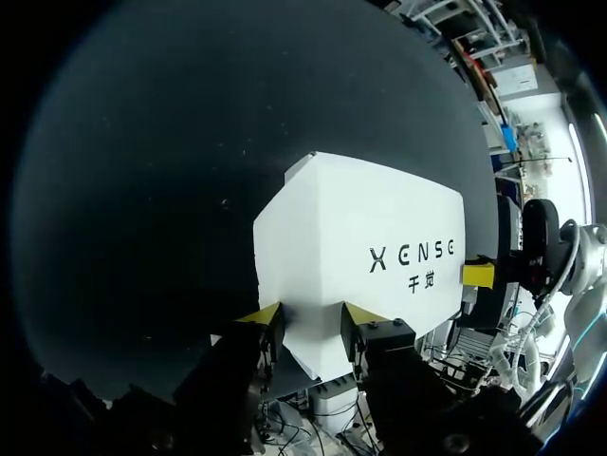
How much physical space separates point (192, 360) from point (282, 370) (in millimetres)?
73

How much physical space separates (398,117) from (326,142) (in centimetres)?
12.2

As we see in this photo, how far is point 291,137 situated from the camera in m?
0.14

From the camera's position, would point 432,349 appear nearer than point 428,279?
No

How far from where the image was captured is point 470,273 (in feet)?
0.55

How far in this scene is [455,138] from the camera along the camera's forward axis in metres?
0.27

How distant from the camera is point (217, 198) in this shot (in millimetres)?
118

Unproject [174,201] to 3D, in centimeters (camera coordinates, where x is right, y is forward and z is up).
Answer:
(-8.8, 10.5, 2.1)

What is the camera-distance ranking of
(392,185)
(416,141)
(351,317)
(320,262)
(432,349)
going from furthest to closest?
(432,349)
(416,141)
(392,185)
(320,262)
(351,317)

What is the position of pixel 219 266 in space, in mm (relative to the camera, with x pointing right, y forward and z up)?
(-60, 119, -20)

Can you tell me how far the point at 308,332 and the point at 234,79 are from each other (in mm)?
195

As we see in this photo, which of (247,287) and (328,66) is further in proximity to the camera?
(328,66)

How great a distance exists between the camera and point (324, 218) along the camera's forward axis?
11.1 cm

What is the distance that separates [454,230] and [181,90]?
0.29 metres

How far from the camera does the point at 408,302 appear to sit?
0.14 metres

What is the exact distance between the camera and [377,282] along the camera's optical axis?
0.13 m

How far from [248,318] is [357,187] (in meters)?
0.10

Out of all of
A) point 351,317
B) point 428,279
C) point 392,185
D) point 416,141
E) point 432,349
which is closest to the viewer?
point 351,317

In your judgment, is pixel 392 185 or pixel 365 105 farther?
pixel 365 105

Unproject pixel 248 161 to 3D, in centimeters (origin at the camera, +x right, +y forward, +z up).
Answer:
(-4.3, 12.6, 5.1)

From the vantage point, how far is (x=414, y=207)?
0.478ft

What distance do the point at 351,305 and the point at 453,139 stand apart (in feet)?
1.18

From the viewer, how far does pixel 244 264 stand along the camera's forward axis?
126 millimetres
